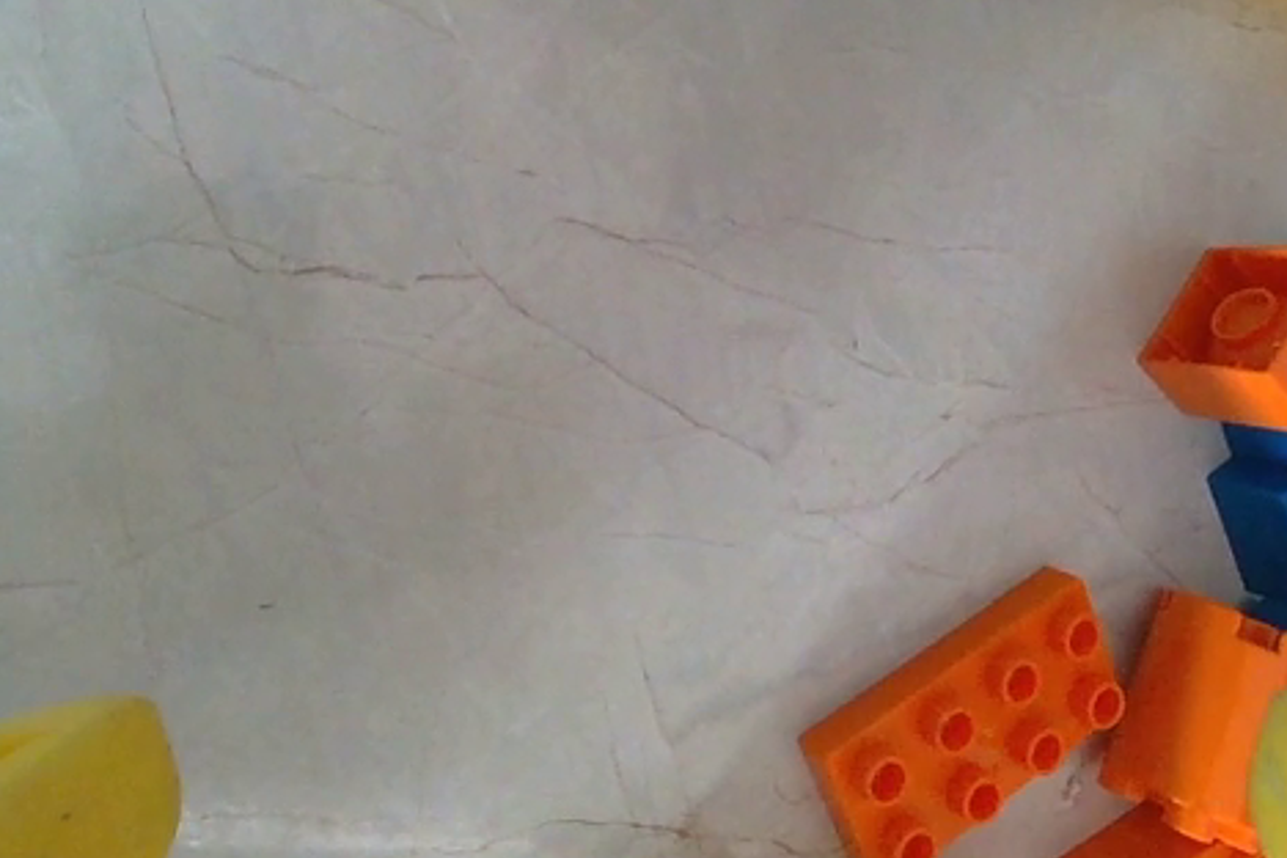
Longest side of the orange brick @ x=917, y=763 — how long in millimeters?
62 millimetres
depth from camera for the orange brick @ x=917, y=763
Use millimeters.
195 millimetres
